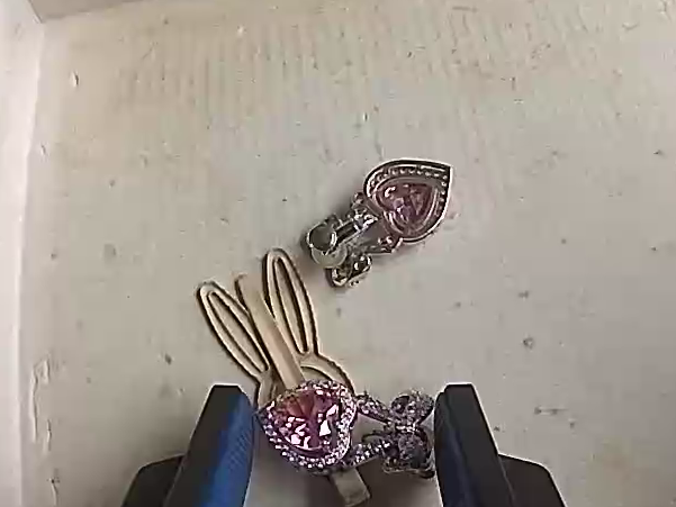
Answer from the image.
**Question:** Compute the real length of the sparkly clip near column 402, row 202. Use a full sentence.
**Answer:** The object referred to as the sparkly clip near column 402, row 202 is roughly 3 centimeters long.

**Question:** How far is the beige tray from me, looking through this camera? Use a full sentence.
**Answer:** The depth of the beige tray is 17 centimeters.

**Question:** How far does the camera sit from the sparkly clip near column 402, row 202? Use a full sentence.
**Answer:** From the lens, the sparkly clip near column 402, row 202 is about 14 centimeters away.

